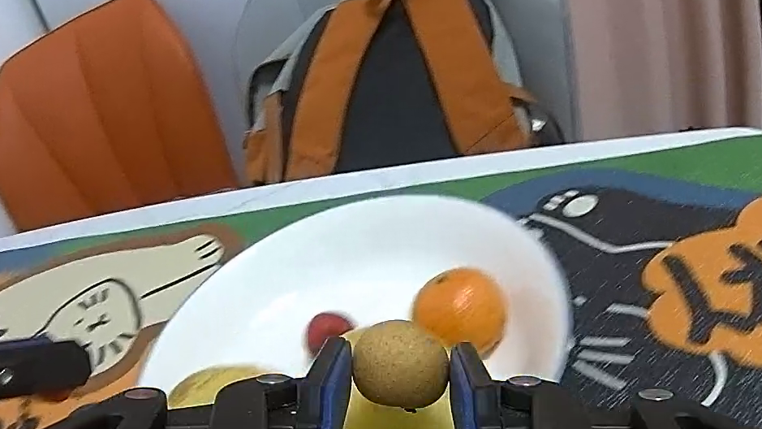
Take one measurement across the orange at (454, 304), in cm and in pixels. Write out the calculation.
Real size ≈ 4.2 cm
Endpoints: (417, 293), (507, 321)
Size in the image = √((507 - 417)² + (321 - 293)²) = 94 px
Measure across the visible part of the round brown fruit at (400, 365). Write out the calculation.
Real size ≈ 2.2 cm
Endpoints: (393, 320), (408, 410)
Size in the image = √((408 - 393)² + (410 - 320)²) = 91 px
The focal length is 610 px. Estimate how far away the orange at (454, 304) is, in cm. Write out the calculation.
Depth = focal length · real size / size in the image = 610 · 4.2 / 94 = 27.3 cm
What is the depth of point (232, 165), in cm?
106.4
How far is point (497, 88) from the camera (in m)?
0.63
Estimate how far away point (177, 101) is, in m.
1.01
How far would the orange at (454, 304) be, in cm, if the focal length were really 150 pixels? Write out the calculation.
Depth = focal length · real size / size in the image = 150 · 4.2 / 94 = 6.7 cm
